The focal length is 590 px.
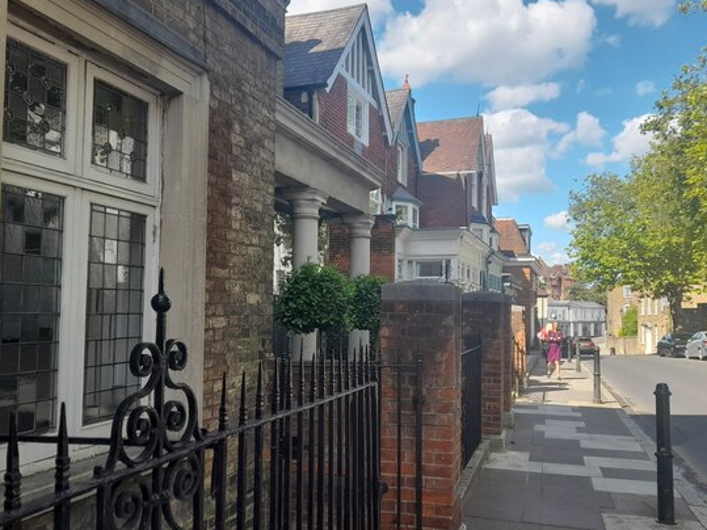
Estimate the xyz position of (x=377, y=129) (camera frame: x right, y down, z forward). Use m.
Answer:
(0.75, -4.26, 18.64)

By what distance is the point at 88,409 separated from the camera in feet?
10.8

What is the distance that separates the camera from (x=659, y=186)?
1198 inches

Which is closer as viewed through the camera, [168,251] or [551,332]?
[168,251]

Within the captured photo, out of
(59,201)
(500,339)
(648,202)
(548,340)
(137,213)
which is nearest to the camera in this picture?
(59,201)

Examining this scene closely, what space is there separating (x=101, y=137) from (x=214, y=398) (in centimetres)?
184

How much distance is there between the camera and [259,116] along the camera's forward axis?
482cm

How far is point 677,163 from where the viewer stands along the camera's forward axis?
24.5m

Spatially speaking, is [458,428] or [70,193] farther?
[458,428]

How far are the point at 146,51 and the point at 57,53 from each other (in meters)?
0.55

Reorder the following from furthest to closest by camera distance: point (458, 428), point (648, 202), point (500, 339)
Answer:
point (648, 202), point (500, 339), point (458, 428)

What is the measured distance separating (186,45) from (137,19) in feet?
1.67

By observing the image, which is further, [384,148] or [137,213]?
[384,148]

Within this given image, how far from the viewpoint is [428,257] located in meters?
21.5

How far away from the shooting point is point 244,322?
14.8ft

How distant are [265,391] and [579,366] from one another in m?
17.8

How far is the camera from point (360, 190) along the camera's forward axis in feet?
33.1

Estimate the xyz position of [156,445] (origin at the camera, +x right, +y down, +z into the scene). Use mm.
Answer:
(-470, 432, 1432)

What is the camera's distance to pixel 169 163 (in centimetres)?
383

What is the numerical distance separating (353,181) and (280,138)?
2.75 m

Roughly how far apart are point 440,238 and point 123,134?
18.1m

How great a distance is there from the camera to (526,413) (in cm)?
1072

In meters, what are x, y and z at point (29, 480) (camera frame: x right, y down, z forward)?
(-1.49, 1.00, 2.78)
